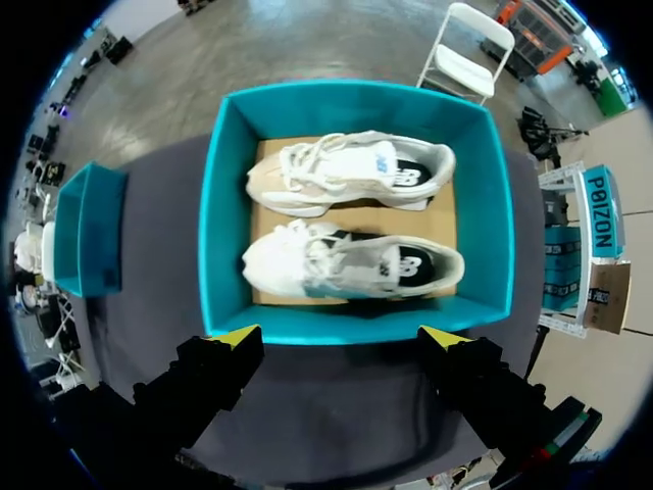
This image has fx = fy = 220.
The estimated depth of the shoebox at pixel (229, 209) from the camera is 24.9 centimetres.
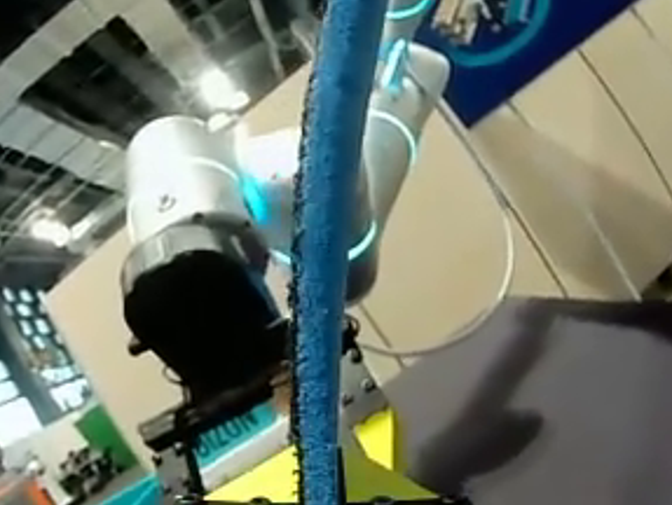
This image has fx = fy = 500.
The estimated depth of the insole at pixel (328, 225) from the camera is 6.8 centimetres.
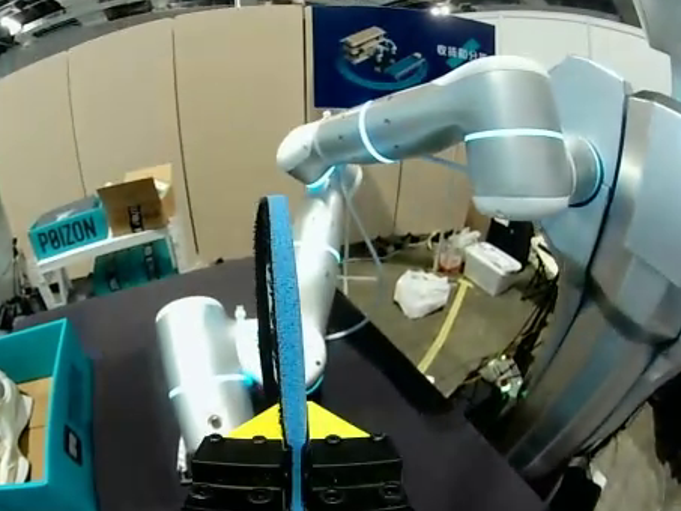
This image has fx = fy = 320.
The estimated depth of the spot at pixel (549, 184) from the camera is 27.6 centimetres.
